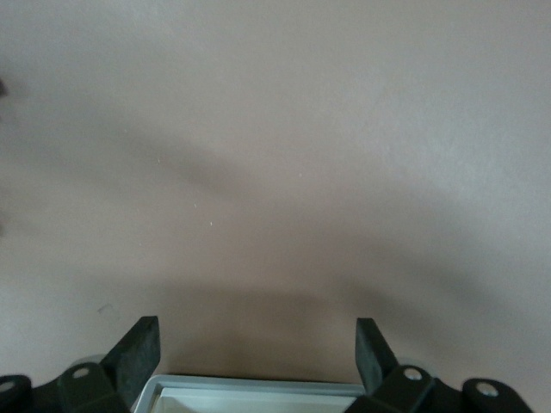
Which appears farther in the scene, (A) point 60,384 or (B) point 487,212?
(B) point 487,212

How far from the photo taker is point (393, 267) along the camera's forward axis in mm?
383

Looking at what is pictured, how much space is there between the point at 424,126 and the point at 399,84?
1.95 inches

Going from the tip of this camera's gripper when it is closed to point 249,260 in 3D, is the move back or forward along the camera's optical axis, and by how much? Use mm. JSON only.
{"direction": "forward", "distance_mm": 214}

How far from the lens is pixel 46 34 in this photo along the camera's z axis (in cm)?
30.3

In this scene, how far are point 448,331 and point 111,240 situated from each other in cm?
41.8

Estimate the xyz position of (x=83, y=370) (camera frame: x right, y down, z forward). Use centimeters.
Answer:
(-6.2, 5.1, 10.4)

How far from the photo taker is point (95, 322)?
405 millimetres

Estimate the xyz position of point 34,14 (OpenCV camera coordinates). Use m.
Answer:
(-0.218, -0.176, 0.298)

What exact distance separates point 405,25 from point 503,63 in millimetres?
101

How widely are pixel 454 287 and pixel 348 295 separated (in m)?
0.126

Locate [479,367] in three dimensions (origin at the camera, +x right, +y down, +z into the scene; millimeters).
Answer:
(262, 206, 431)

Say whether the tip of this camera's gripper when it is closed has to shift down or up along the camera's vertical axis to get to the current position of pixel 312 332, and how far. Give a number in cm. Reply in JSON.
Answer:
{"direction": "down", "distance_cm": 8.9}

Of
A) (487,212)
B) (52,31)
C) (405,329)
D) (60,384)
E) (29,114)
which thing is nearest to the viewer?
(60,384)

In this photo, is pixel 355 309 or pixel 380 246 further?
pixel 355 309

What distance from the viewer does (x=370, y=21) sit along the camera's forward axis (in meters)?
0.301

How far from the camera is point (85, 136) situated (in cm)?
33.3

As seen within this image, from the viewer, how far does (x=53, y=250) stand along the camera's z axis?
1.226ft

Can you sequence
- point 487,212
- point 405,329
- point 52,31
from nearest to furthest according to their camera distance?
point 52,31, point 487,212, point 405,329

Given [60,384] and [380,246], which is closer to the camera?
[60,384]

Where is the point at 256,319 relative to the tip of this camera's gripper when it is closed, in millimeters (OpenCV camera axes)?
(-16, 71, 241)

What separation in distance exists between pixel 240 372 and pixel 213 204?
0.760 feet

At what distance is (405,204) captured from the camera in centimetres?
35.8

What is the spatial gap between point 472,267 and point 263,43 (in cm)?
33.4

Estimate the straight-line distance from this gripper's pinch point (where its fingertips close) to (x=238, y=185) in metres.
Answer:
0.208

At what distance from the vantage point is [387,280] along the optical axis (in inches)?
15.28

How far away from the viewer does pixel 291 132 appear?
0.333 m
